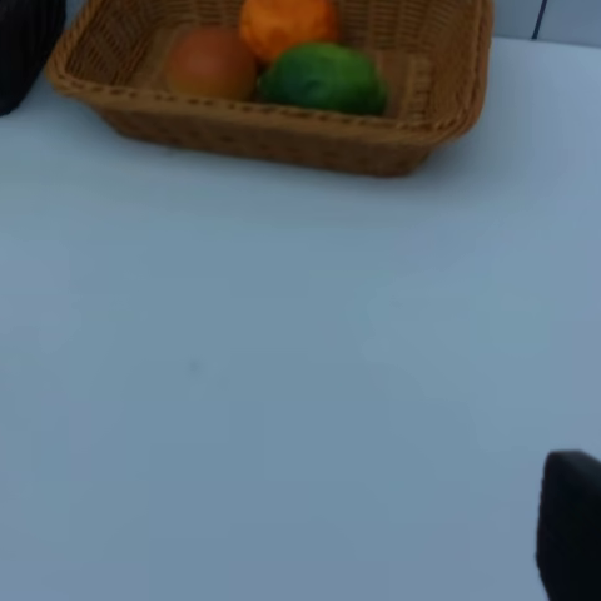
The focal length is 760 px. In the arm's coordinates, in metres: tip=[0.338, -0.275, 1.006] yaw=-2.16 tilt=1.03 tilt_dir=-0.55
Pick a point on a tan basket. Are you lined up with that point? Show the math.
Tan basket: pixel (267, 132)
Going straight down, the gripper lands: below the picture
Gap right in the picture ≈ 0.019 m
Gap up in the picture ≈ 0.352 m
Picture right, in the arm's axes = (cos(yaw), sin(yaw)) = (cos(-2.16), sin(-2.16)) = (-0.556, -0.831)
Picture up, in the arm's axes = (-sin(yaw), cos(yaw)) = (0.831, -0.556)
Move = gap right × picture right + gap up × picture up = 0.019 × (-0.556, -0.831) + 0.352 × (0.831, -0.556) = (0.282, -0.212) m
Target = tip + move = (0.338, -0.275) + (0.282, -0.212) = (0.620, -0.487) m
Length of the move = √(0.282² + (-0.212)²) = 0.353 m
Lined up (within 0.02 m)? 0.353 ≥ 0.02, so no
